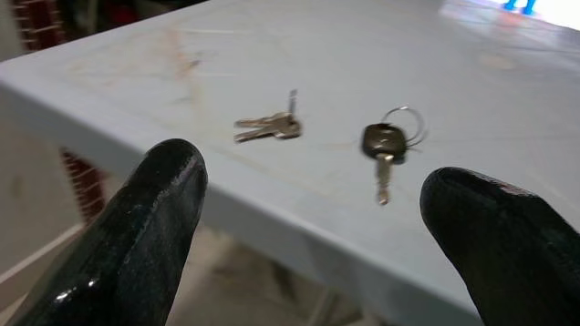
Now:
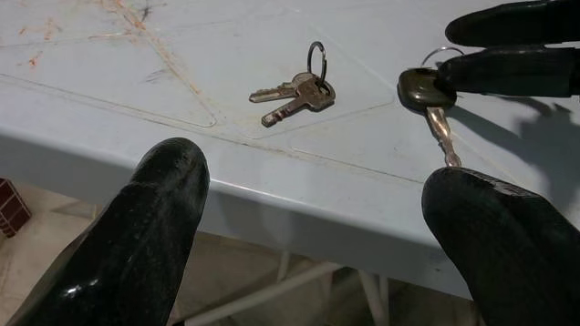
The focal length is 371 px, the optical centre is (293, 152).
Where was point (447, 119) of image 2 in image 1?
[392, 164]
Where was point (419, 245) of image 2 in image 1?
[313, 239]
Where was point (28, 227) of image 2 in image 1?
hidden
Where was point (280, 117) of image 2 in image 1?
[248, 138]
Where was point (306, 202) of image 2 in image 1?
[238, 191]
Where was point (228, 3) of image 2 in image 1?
[257, 64]
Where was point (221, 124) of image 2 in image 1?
[206, 135]
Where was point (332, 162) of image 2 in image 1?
[273, 172]
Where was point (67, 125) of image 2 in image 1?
[110, 119]
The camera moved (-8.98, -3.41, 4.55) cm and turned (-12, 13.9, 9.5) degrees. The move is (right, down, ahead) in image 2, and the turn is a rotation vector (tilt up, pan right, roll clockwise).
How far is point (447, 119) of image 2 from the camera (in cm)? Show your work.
Match in image 1: (392, 164)
Lens distortion: small
With the camera's turn undone = (392, 164) rotated by (12, -13.9, -9.5) degrees = (295, 78)
Disparity in x = 295 - 447 = -152 px
Pixels from centre = 295 - 293 = 2 px
Depth = (focal length * move right - pixels from centre * move ahead) / disparity = (371 * (-8.98) - 2 * 4.55) / (-152) = (-3331.58 - 9.1) / (-152) = -3340.68 / (-152) = 22.0 cm
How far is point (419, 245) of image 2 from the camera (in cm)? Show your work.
Match in image 1: (313, 239)
Lens distortion: small
With the camera's turn undone = (313, 239) rotated by (12, -13.9, -9.5) degrees = (230, 163)
Disparity in x = 230 - 419 = -189 px
Pixels from centre = 230 - 293 = -63 px
Depth = (focal length * move right - pixels from centre * move ahead) / disparity = (371 * (-8.98) - (-63) * 4.55) / (-189) = (-3331.58 - (-286.65)) / (-189) = -3044.93 / (-189) = 16.1 cm
